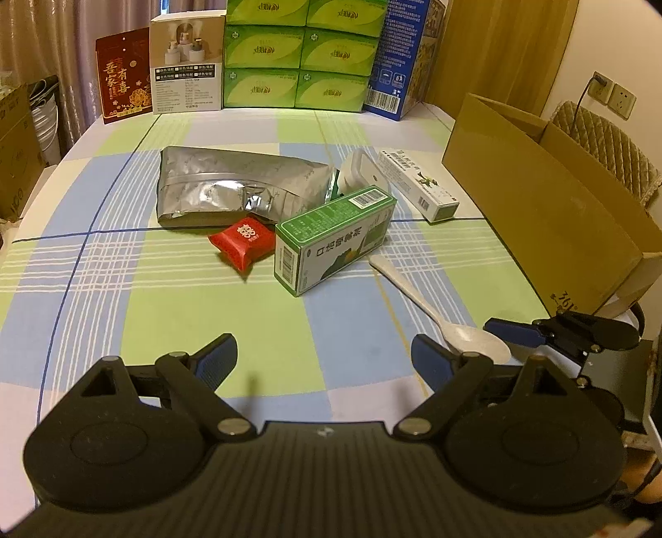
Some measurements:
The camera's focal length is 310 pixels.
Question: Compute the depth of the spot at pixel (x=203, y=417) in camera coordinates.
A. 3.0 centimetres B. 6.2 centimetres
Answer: B.

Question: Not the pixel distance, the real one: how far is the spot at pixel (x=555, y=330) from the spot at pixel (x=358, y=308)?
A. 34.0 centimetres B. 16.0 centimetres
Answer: B.

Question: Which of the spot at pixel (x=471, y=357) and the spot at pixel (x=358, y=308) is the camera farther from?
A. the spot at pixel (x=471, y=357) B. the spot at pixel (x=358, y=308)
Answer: B.

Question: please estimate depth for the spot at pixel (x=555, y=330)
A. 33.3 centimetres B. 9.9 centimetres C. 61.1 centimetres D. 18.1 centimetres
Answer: D.

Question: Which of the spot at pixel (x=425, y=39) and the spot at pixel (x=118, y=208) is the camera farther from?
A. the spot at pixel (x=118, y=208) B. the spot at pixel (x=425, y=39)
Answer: B.

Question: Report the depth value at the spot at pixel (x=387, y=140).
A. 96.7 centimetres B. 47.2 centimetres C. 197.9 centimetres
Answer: B.

